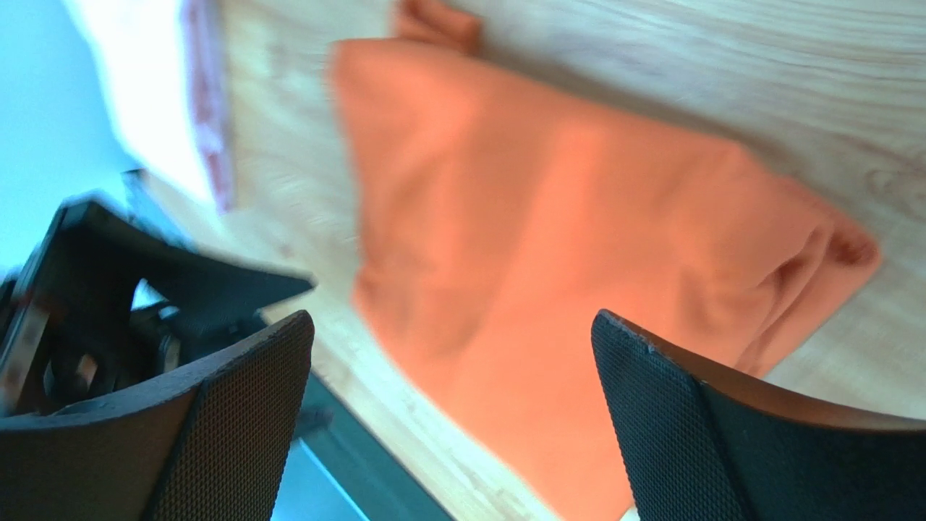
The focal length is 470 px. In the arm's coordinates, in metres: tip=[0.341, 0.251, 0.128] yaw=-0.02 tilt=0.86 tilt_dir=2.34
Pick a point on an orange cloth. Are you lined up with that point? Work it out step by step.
Orange cloth: at (558, 208)
Going straight down, the gripper lands at: (569, 255)
Gap right in the picture: about -0.003 m
Gap up in the picture: about 0.021 m
Picture right, in the arm's axes = (cos(yaw), sin(yaw)) = (cos(-0.02), sin(-0.02)) = (1.000, -0.020)
Picture up, in the arm's axes = (-sin(yaw), cos(yaw)) = (0.020, 1.000)
Move = gap right * picture right + gap up * picture up = -0.003 * (1.000, -0.020) + 0.021 * (0.020, 1.000) = (-0.003, 0.021) m
New position = tip + move = (0.341, 0.251) + (-0.003, 0.021) = (0.338, 0.272) m
Length of the move = sqrt((-0.003)^2 + 0.021^2) = 0.021 m
Lined up (within 0.02 m)? 0.021 >= 0.02, so no
